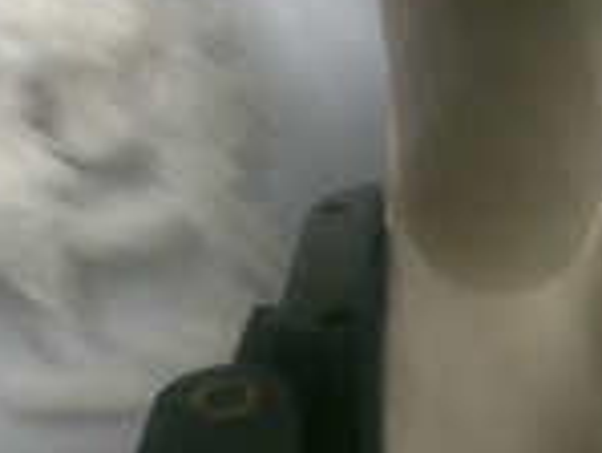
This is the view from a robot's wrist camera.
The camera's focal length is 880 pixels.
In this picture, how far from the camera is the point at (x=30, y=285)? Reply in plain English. The point at (x=30, y=285) appears at a camera distance of 0.152 m.
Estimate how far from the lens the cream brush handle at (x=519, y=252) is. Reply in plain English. Measured from the camera, the cream brush handle at (x=519, y=252) is 0.091 m away.
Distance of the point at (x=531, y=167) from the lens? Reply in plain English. In this image, the depth of the point at (x=531, y=167) is roughly 0.082 m.
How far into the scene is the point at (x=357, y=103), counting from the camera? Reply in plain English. As far as I can tell, the point at (x=357, y=103) is 0.188 m from the camera.
